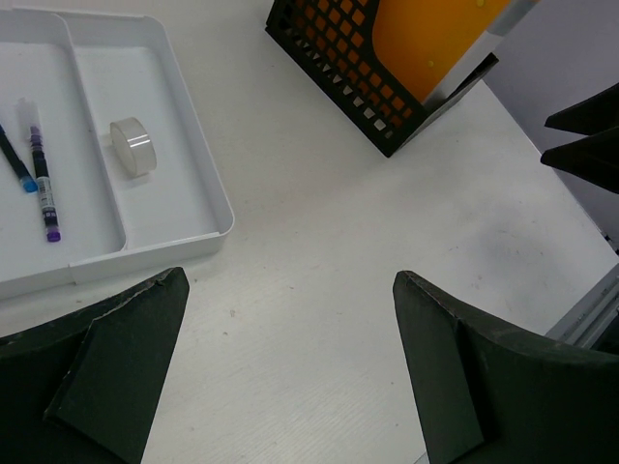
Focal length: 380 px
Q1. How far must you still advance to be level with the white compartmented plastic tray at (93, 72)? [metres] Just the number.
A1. 0.301

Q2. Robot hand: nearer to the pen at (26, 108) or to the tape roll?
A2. tape roll

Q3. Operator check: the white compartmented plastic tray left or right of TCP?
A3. left

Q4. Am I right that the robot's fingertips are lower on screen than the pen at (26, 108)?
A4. yes

